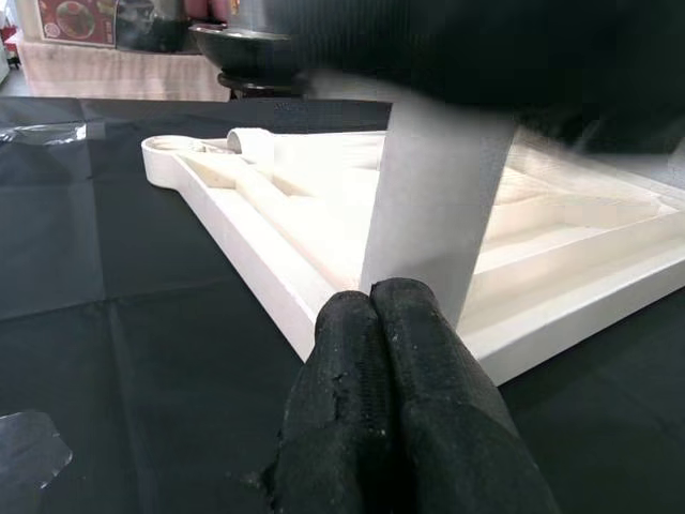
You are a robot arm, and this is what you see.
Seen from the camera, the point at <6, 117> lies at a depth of 47 cm.
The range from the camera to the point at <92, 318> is 22 cm.
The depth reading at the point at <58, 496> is 14 cm.
